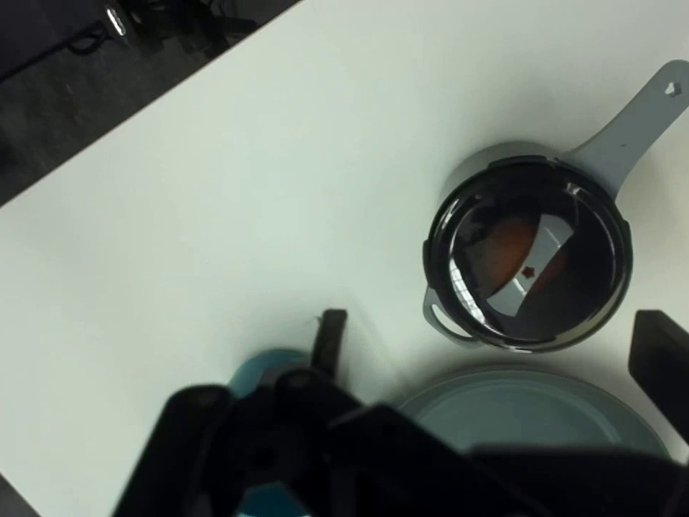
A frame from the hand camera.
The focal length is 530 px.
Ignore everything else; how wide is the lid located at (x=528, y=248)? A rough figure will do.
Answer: The real width of the lid located at (x=528, y=248) is roughly 12 centimetres.
